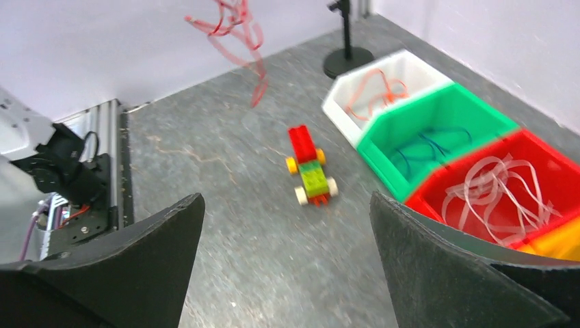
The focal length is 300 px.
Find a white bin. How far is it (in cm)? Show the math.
Pixel: (401, 66)
Edge pixels: (333, 121), (423, 61)
Size in the image = √((423 − 333)² + (121 − 61)²) = 108 px
Physical size ≈ 18.7 cm
Depth = focal length × physical size ÷ size in the image = 300 × 18.7 ÷ 108 = 51.9 cm
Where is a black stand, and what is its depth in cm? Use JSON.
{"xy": [347, 58], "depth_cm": 66.0}
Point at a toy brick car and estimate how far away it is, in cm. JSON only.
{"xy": [319, 189], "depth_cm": 43.1}
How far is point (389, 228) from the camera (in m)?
0.122
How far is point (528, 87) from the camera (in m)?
0.506
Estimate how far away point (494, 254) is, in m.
0.071
